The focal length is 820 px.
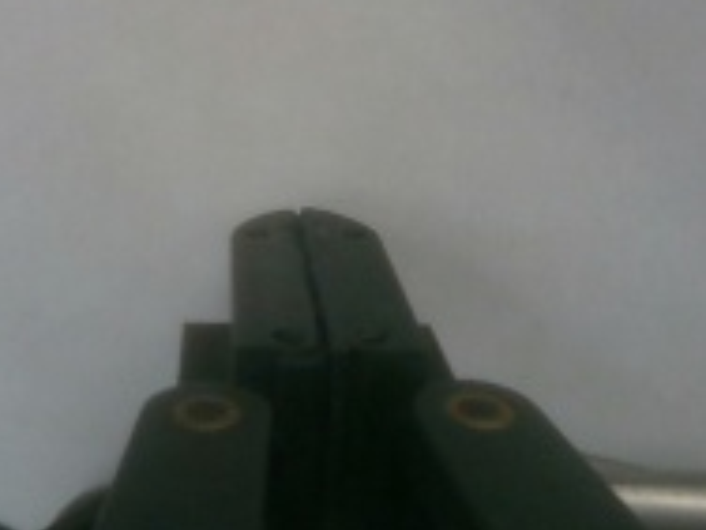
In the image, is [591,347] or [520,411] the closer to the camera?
[520,411]

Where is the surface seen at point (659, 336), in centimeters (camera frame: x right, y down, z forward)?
(3.8, 0.9, 11.1)

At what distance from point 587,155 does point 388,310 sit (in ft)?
0.160

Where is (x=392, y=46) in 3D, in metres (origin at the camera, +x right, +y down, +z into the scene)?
(0.005, -0.031, 0.117)

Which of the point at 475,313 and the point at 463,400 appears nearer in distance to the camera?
the point at 463,400

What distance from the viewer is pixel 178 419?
65 mm

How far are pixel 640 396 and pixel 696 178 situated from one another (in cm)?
2.9

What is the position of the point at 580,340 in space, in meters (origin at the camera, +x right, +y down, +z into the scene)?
(0.028, 0.009, 0.111)

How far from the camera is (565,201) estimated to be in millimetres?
113

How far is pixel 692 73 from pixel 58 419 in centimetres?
9.8

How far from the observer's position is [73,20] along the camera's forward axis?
0.120 meters

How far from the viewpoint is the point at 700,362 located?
0.110 m

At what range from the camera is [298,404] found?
0.234ft

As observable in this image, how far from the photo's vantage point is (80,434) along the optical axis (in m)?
0.112

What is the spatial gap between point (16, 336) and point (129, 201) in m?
0.026

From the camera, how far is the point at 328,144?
115mm

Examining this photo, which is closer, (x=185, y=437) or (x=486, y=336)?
(x=185, y=437)

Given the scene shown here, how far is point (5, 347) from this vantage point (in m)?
0.114

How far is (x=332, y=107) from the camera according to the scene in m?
0.116
